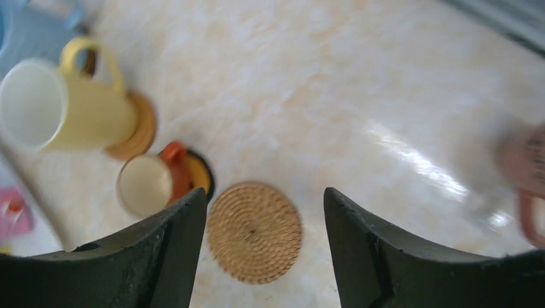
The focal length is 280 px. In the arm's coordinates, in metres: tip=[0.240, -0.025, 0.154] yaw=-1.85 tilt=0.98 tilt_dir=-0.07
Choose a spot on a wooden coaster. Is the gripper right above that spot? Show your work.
Wooden coaster: pixel (254, 230)
Spot straight below the gripper: (309, 186)
Gap right in the picture ≈ -0.059 m
Gap up in the picture ≈ -0.048 m
Picture right, in the arm's axes = (cos(yaw), sin(yaw)) = (cos(-1.85), sin(-1.85)) = (-0.276, -0.961)
Picture up, in the arm's axes = (-sin(yaw), cos(yaw)) = (0.961, -0.276)
Move = gap right × picture right + gap up × picture up = -0.059 × (-0.276, -0.961) + (-0.048) × (0.961, -0.276) = (-0.030, 0.070) m
New position = tip + move = (0.240, -0.025) + (-0.030, 0.070) = (0.210, 0.045) m
Length of the move = √((-0.030)² + 0.070²) = 0.076 m
Lined up (within 0.02 m)? 0.076 ≥ 0.02, so no
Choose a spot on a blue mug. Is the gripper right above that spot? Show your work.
Blue mug: pixel (36, 33)
Spot straight below the gripper: (309, 186)
Gap right in the picture ≈ -0.281 m
Gap up in the picture ≈ 0.165 m
Picture right, in the arm's axes = (cos(yaw), sin(yaw)) = (cos(-1.85), sin(-1.85)) = (-0.276, -0.961)
Picture up, in the arm's axes = (-sin(yaw), cos(yaw)) = (0.961, -0.276)
Move = gap right × picture right + gap up × picture up = -0.281 × (-0.276, -0.961) + 0.165 × (0.961, -0.276) = (0.236, 0.225) m
New position = tip + move = (0.240, -0.025) + (0.236, 0.225) = (0.476, 0.200) m
Length of the move = √(0.236² + 0.225²) = 0.326 m
Lined up (within 0.02 m)? 0.326 ≥ 0.02, so no
